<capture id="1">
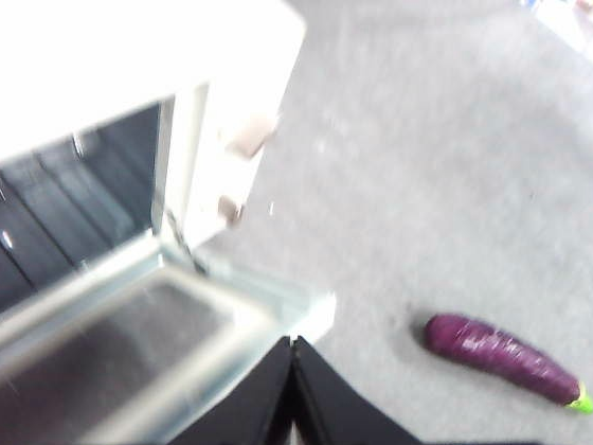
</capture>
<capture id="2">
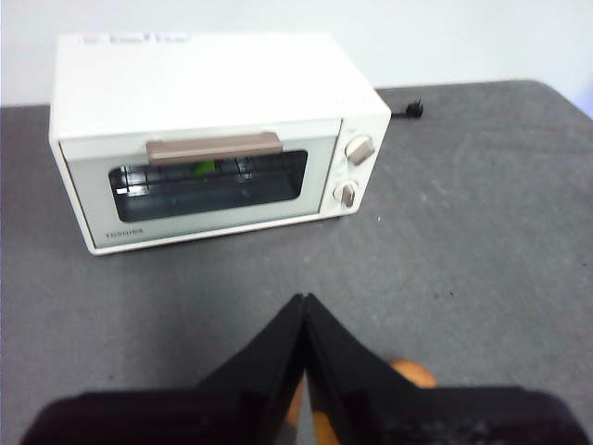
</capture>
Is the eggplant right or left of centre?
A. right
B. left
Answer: B
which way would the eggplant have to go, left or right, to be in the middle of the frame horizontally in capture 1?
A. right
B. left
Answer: B
